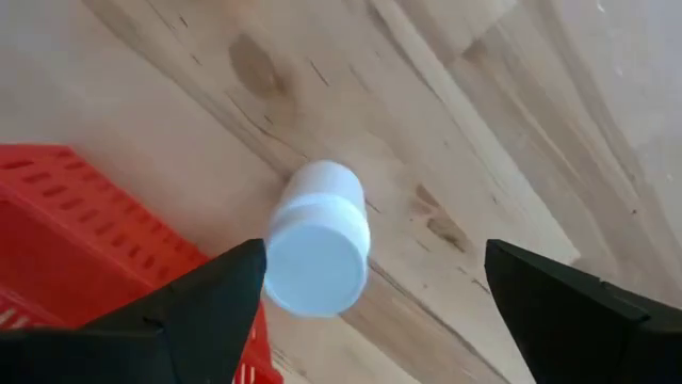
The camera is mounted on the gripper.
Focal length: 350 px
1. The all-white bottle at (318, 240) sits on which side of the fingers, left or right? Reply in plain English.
The side of the gripper that the all-white bottle at (318, 240) is on is the left.
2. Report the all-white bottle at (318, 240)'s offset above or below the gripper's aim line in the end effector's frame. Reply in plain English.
On the wrist cam picture, the all-white bottle at (318, 240) is away from where the fingers aim, vertically, by 0.4 cm up.
